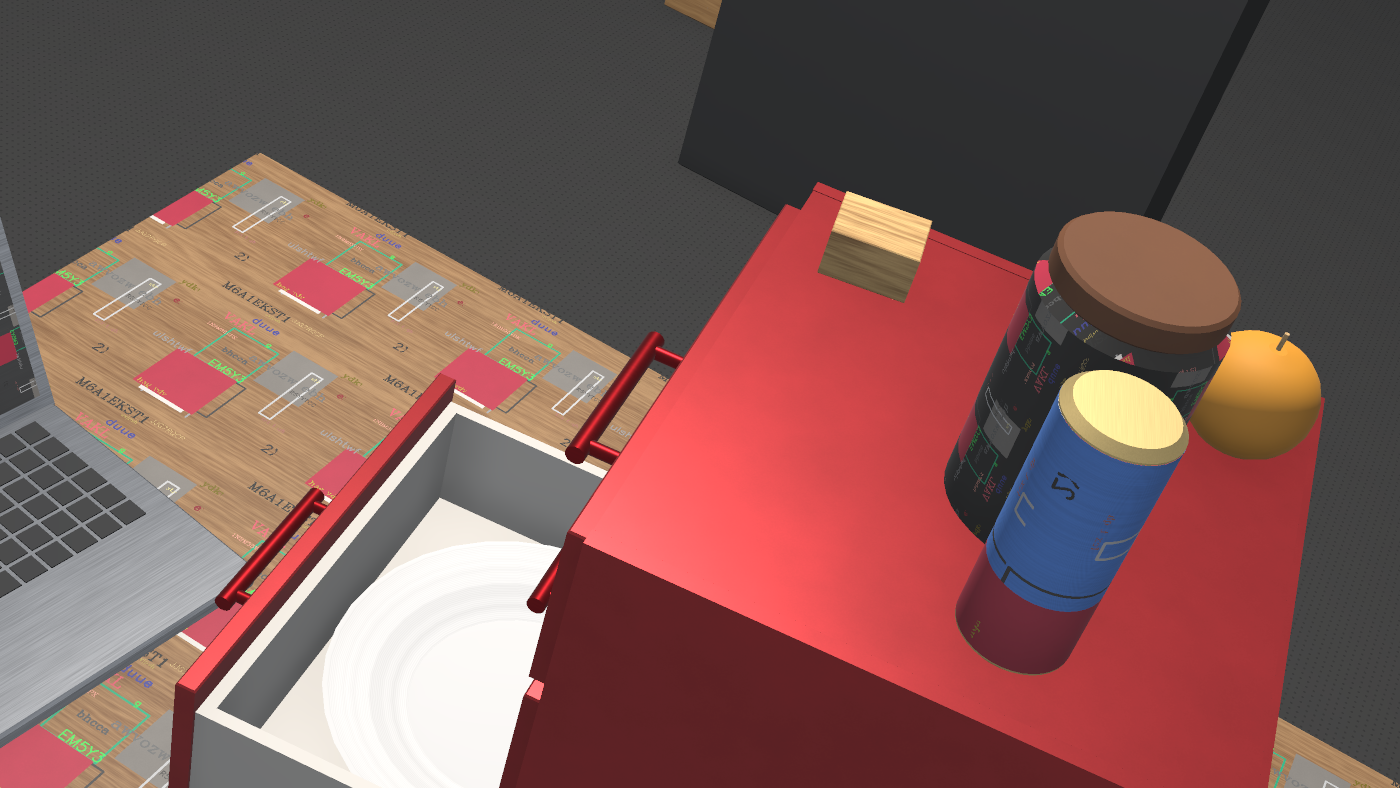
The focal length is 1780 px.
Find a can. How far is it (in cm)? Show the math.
Location: (1070, 520)
Opposite edges: (999, 667), (1142, 380)
Size in pixels = sqrt((1142 - 999)^2 + (667 - 380)^2) = 321 px
True size: about 13.8 cm
Depth = focal length * true size / size in pixels = 1780 * 13.8 / 321 = 76.5 cm
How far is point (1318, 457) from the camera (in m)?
2.668
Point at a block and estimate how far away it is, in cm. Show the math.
Location: (875, 247)
Opposite edges: (831, 231), (919, 262)
Size in pixels = sqrt((919 - 831)^2 + (262 - 231)^2) = 93 px
True size: about 4.8 cm
Depth = focal length * true size / size in pixels = 1780 * 4.8 / 93 = 91.9 cm
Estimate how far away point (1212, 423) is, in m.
0.884
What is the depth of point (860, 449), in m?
0.845
